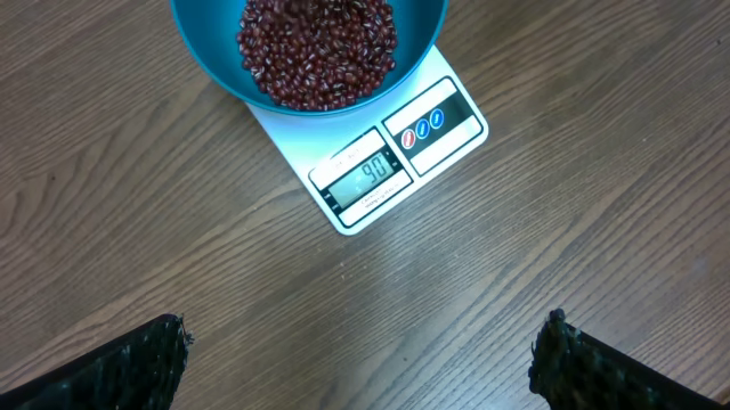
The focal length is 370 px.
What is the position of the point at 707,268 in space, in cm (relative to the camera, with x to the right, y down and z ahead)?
(30.0, 5.5, 32.3)

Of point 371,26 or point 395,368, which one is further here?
point 395,368

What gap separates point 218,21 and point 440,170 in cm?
20.0

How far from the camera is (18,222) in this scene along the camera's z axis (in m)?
0.31

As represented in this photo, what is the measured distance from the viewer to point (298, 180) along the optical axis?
0.32m

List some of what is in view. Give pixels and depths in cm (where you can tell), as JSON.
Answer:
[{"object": "beans", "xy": [319, 51], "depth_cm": 26.8}, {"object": "scale", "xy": [399, 160], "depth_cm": 30.2}, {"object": "bowl", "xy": [422, 34]}]

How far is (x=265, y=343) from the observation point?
1.023 feet

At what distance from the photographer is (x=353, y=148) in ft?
0.98

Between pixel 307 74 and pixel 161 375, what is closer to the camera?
pixel 161 375

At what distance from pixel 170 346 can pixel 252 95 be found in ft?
0.65

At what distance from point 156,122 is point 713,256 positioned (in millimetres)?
500

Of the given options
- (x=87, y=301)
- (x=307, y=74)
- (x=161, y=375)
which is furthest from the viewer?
(x=87, y=301)

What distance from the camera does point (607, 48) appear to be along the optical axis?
0.33m

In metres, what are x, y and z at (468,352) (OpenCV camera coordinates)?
(0.087, 0.125, 0.315)

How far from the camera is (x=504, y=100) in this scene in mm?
324

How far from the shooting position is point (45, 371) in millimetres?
307

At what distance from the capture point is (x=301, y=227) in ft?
1.04

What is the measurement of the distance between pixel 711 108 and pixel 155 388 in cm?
45.0
